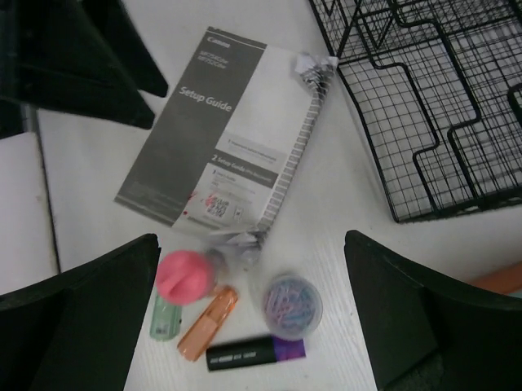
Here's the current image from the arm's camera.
1. If a camera's view just spans the orange marker at pixel (194, 342), would the manual at pixel (214, 166) at that same distance fit inside it too?
A) yes
B) no
B
2. Which half of the frame is the better place to drop a tool that must not touch the part of the rack at pixel (430, 68), left or right?
A) left
B) right
A
3. Suppose the picture is drawn on a screen starting at its top row. Which shows up first, the manual at pixel (214, 166) or the orange marker at pixel (194, 342)?
A) the orange marker
B) the manual
B
